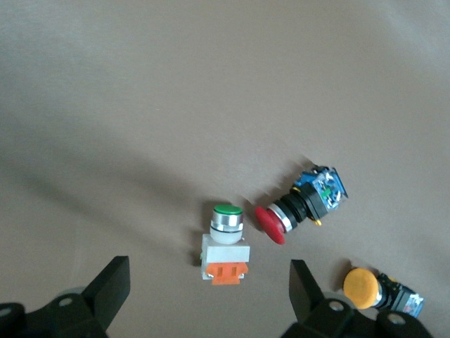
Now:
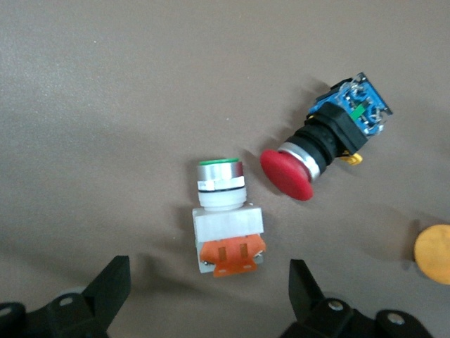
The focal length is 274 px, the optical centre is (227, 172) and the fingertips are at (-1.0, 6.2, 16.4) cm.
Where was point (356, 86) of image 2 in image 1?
[329, 176]
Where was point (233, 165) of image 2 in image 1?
[238, 217]
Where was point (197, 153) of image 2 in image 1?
[211, 196]
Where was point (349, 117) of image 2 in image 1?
[319, 196]
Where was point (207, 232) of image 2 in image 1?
[213, 257]
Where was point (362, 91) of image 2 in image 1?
[332, 180]
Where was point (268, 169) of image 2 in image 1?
[259, 219]
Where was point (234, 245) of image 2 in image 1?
[228, 267]
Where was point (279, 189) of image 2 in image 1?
[263, 229]
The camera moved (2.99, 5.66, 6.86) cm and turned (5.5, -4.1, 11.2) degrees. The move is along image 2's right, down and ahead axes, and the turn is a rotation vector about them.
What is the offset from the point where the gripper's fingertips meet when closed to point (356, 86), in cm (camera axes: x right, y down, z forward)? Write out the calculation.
In image 1: (329, 176)
Lens distortion: small
With the camera's turn undone = (329, 176) rotated by (-5.5, 4.1, -11.2) degrees = (354, 180)
Shift in y = 180 − 86 = 94 px
Pixels from centre = 180 − 172 = 8 px
Depth = (focal length × move down − pixels from centre × move ahead) / shift = (274 × 5.66 − 8 × 6.86) / 94 = (1550.84 − 54.88) / 94 = 1495.96 / 94 = 15.9 cm
Right of the camera ≈ 7.7 cm
Down from the camera ≈ -5.1 cm
From the fingertips = (right, down, depth) − fingertips = (7.7, -5.1, 15.9) − (-1.0, 6.2, 16.4) = (8.7, -11.3, -0.5) cm
Between the fingers? no
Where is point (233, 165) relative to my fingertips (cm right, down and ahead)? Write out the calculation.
In image 1: (238, 217)
Lens distortion: small
With the camera's turn undone = (238, 217) rotated by (-5.5, 4.1, -11.2) degrees = (269, 240)
Shift in y = 240 − 165 = 75 px
Pixels from centre = 240 − 172 = 68 px
Depth = (focal length × move down − pixels from centre × move ahead) / shift = (274 × 5.66 − 68 × 6.86) / 75 = (1550.84 − 466.48) / 75 = 1084.36 / 75 = 14.5 cm
Right of the camera = (x − centre x) × depth / focal length = (233 − 227) × 14.5 / 274 = 0.3 cm
Down from the camera = (y − centre y) × depth / focal length = (165 − 172) × 14.5 / 274 = -0.4 cm
From the fingertips = (right, down, depth) − fingertips = (0.3, -0.4, 14.5) − (-1.0, 6.2, 16.4) = (1.3, -6.6, -1.9) cm
Between the fingers? no
